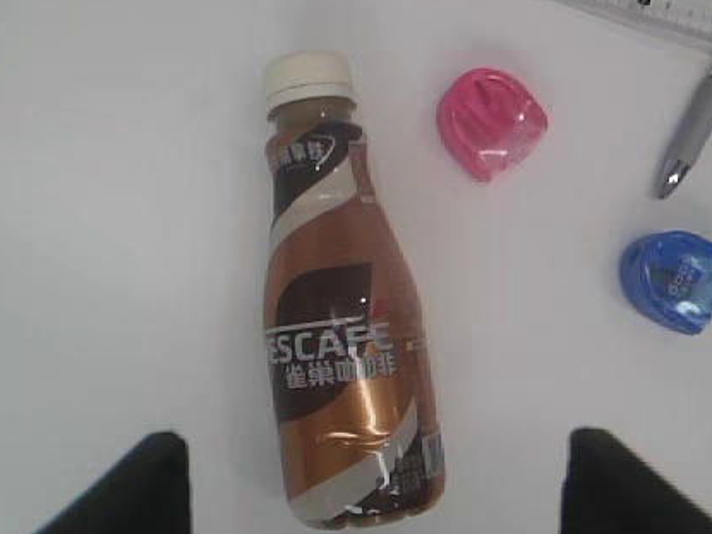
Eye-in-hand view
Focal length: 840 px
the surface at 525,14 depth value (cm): 35
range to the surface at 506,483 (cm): 34
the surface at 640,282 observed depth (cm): 34
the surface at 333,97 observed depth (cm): 30
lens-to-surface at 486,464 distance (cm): 34
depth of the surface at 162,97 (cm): 33
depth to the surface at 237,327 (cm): 33
